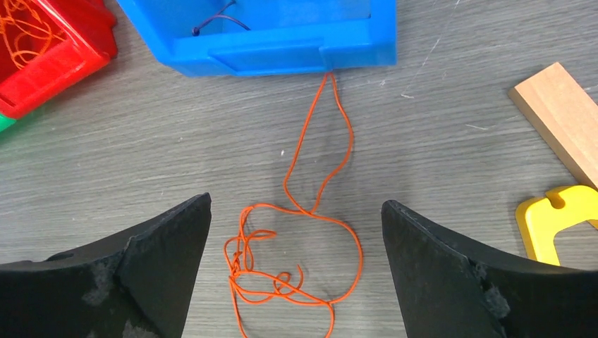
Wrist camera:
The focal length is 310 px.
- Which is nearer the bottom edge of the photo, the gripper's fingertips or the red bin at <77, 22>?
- the gripper's fingertips
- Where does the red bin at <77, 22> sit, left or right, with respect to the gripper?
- left
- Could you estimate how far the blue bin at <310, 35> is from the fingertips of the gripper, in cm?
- 9.4 cm
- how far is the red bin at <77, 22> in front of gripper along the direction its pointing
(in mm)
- 165 mm
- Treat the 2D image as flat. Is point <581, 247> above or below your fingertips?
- below
